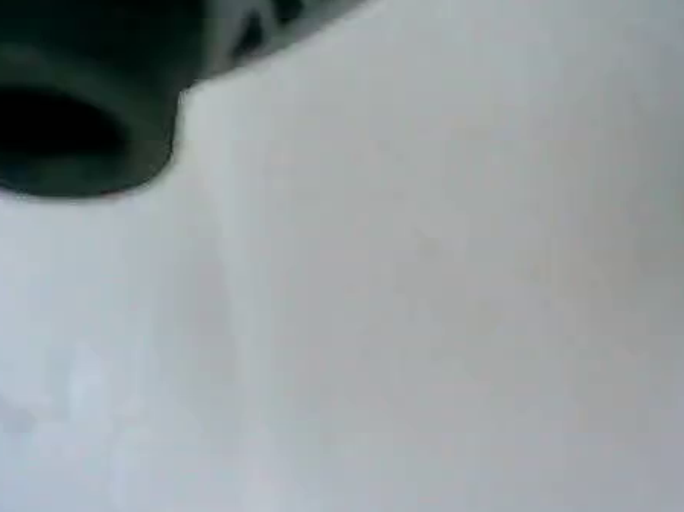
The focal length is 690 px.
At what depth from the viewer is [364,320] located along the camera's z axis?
213 mm

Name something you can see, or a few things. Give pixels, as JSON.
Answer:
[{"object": "sleeve", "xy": [34, 90]}]

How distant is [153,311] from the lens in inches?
8.80

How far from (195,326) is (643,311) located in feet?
0.450

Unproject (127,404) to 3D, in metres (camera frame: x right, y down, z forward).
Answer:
(-0.069, 0.048, 0.224)

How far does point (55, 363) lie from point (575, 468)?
0.548 feet

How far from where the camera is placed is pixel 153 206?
0.737 feet

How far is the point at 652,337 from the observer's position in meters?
0.202

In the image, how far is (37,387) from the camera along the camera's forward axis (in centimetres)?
22.9

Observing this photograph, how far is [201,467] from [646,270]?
0.149m

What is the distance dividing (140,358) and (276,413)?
48mm

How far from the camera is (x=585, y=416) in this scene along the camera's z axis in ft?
0.669

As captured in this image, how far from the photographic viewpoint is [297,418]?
8.46 inches

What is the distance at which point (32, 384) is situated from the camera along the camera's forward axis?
229mm

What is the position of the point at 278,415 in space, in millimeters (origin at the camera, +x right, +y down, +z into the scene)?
(-20, 50, 216)
